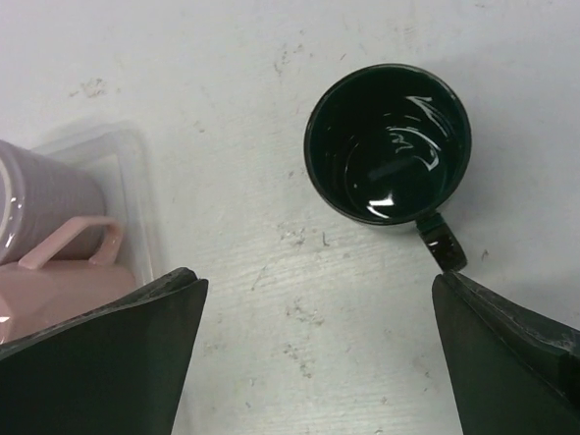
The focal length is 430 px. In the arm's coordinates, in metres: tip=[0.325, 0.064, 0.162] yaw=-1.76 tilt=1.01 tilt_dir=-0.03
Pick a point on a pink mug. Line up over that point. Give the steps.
Pink mug: at (37, 292)
Where the gripper would land: (372, 277)
Error right in the picture ≈ -0.193 m
Error up in the picture ≈ -0.011 m
Picture right, in the arm's axes = (cos(yaw), sin(yaw)) = (cos(-1.76), sin(-1.76)) = (-0.188, -0.982)
Picture up, in the arm's axes = (-sin(yaw), cos(yaw)) = (0.982, -0.188)
Move = error right · picture right + error up · picture up = -0.193 · (-0.188, -0.982) + (-0.011) · (0.982, -0.188) = (0.025, 0.192) m
New position = tip + move = (0.325, 0.064) + (0.025, 0.192) = (0.350, 0.256) m
Distance to move = √(0.025² + 0.192²) = 0.194 m
Lined up to begin with (within 0.02 m)? 0.194 ≥ 0.02, so no
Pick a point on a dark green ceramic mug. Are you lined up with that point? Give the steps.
Dark green ceramic mug: at (387, 135)
Where the gripper would land: (372, 277)
Error right in the picture ≈ 0.012 m
Error up in the picture ≈ 0.100 m
Picture right, in the arm's axes = (cos(yaw), sin(yaw)) = (cos(-1.76), sin(-1.76)) = (-0.188, -0.982)
Picture up, in the arm's axes = (-sin(yaw), cos(yaw)) = (0.982, -0.188)
Move = error right · picture right + error up · picture up = 0.012 · (-0.188, -0.982) + 0.100 · (0.982, -0.188) = (0.096, -0.031) m
New position = tip + move = (0.325, 0.064) + (0.096, -0.031) = (0.421, 0.033) m
Distance to move = √(0.096² + (-0.031)²) = 0.101 m
Lined up (within 0.02 m)? 0.101 ≥ 0.02, so no
